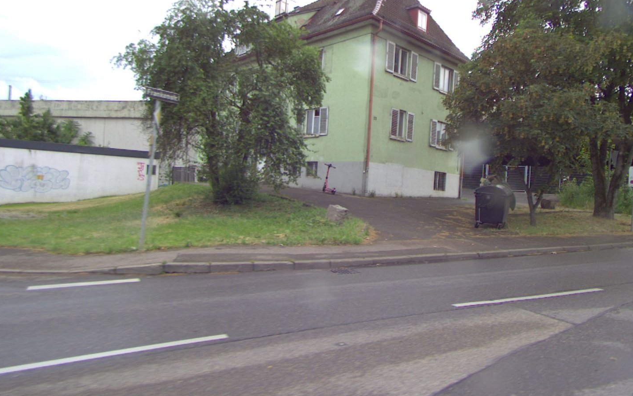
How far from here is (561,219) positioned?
16596mm

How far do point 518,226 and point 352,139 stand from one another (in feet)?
26.4

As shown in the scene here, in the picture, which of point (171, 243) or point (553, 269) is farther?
point (171, 243)

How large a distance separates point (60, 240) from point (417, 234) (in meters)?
8.78

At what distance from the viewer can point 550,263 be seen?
30.5 feet

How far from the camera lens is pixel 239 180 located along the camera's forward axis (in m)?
15.6

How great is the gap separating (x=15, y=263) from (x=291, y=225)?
6.16m

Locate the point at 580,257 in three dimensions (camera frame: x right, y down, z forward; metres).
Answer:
(6.22, 1.35, 10.12)

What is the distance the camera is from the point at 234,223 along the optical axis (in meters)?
11.9

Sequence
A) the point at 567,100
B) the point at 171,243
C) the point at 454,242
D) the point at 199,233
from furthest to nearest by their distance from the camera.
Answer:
the point at 567,100 → the point at 454,242 → the point at 199,233 → the point at 171,243

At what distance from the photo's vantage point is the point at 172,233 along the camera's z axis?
10.5 meters

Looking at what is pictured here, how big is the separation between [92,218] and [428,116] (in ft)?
53.0

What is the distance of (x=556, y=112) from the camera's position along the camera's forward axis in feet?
39.7

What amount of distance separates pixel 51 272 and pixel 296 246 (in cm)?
457

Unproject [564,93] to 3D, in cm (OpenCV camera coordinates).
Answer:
(678, -275, 1173)

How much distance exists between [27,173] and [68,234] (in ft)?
57.5

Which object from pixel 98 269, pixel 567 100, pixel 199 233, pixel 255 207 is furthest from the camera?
pixel 255 207

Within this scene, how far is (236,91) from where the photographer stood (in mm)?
13564

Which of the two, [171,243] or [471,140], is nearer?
[171,243]

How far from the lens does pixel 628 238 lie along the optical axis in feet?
42.5

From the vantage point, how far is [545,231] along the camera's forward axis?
13946 mm

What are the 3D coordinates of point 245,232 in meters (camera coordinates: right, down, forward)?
(-1.74, 0.82, 10.86)

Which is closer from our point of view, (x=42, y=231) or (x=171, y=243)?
(x=171, y=243)
